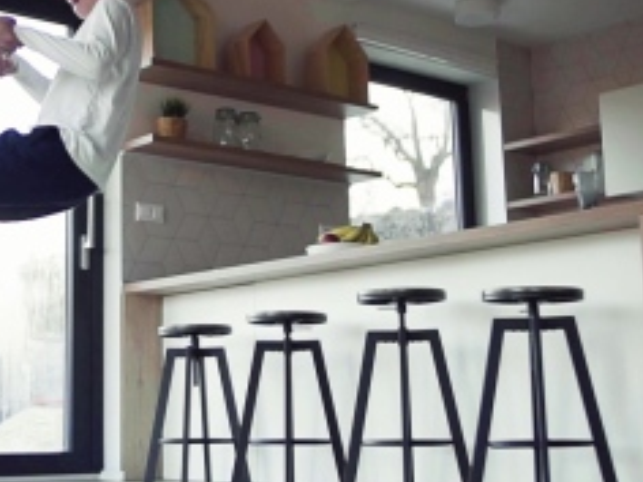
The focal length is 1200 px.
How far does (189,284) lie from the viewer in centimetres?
517

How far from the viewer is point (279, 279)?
4954 millimetres

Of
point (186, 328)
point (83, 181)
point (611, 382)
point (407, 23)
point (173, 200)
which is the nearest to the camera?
point (83, 181)

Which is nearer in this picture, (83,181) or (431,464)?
(83,181)

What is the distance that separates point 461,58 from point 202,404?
3502 millimetres

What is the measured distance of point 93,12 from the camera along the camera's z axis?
2.91 meters

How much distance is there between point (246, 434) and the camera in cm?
434

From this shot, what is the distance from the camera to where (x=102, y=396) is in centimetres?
542

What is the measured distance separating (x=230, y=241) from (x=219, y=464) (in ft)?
4.01

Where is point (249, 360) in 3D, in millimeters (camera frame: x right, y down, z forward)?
(-307, 505, 5056)

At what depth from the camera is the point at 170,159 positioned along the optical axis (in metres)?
5.70

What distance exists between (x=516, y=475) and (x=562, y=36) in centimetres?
443

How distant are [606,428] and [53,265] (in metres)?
2.64

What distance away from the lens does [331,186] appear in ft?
21.3

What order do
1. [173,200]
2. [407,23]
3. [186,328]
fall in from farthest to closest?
[407,23]
[173,200]
[186,328]

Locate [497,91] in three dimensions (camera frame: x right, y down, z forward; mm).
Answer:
(1088, -945, 7747)

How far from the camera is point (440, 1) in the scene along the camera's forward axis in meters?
6.99

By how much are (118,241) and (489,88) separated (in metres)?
3.22

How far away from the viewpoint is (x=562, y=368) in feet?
13.0

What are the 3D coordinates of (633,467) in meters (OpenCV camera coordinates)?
(0.92, 0.68, 3.76)

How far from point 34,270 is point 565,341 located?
2.48m

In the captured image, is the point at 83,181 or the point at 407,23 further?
the point at 407,23

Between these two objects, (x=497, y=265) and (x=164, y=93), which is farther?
(x=164, y=93)
